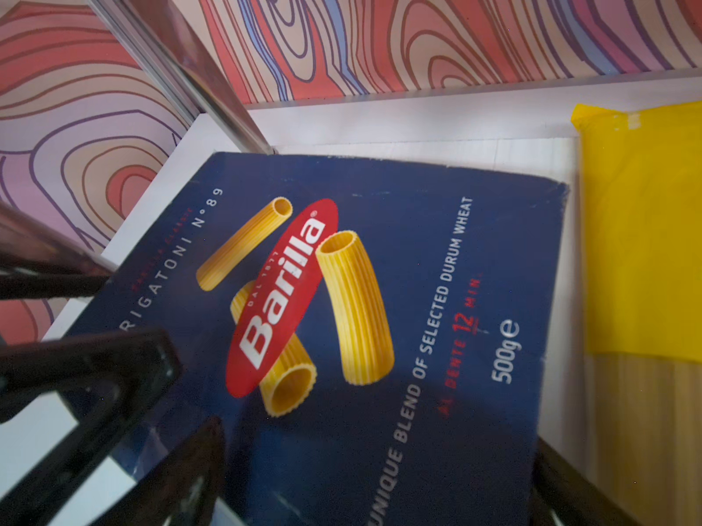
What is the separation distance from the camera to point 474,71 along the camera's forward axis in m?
0.361

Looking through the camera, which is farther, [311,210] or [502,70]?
[502,70]

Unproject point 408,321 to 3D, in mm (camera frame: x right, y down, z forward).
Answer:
(20, 19, 101)

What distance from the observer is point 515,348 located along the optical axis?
8.7 cm

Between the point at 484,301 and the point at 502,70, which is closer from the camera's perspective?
the point at 484,301

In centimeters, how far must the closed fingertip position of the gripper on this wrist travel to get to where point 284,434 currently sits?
2.2

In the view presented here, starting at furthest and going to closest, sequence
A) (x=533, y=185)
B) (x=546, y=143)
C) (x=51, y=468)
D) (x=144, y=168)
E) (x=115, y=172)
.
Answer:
(x=144, y=168) > (x=115, y=172) > (x=546, y=143) > (x=533, y=185) > (x=51, y=468)

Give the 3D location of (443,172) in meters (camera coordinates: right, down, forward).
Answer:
(0.041, -0.038, 0.130)

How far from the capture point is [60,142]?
1.408 ft

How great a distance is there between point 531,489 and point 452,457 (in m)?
0.021

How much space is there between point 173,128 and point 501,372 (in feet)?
2.213

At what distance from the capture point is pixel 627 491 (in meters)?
0.105

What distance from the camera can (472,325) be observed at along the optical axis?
0.308 ft

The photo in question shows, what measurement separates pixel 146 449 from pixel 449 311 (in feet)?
0.379

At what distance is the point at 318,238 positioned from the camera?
133mm

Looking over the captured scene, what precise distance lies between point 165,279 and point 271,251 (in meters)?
0.057

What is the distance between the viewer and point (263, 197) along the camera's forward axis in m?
0.160

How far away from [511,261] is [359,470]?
0.079 meters

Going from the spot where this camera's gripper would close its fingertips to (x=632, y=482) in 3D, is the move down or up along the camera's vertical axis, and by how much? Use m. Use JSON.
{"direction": "down", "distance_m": 0.024}

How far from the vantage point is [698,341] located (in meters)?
0.110

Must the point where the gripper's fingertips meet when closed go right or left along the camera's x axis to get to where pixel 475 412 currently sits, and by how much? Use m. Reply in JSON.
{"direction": "right", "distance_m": 0.035}

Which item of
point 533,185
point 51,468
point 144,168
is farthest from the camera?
point 144,168

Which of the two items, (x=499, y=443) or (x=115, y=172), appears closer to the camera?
(x=499, y=443)

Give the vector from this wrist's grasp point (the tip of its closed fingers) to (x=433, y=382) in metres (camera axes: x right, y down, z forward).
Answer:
(0.025, -0.016, -0.005)

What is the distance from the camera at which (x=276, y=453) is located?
0.093m

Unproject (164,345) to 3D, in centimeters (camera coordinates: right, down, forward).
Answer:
(-5.2, 2.2, 8.3)

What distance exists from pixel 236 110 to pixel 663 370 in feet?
1.006
